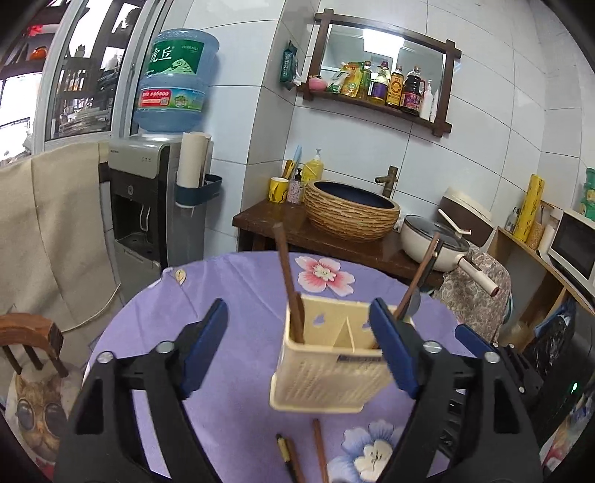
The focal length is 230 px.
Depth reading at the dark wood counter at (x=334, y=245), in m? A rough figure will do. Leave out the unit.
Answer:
0.75
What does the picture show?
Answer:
Two black and blue gripper arms reach over a round table with a cream basket, in a white-tiled room with a water dispenser and a woven basin.
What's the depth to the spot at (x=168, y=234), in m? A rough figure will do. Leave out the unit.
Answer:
0.71
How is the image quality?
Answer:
Fairly clear and well lit, with wide-angle distortion
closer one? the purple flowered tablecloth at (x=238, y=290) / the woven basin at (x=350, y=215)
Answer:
purple flowered tablecloth
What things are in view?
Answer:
Table, plastic basket, sticks, water dispenser, basin, mirror, pot, chair, gripper arms
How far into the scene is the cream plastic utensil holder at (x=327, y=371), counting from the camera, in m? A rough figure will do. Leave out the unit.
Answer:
0.19
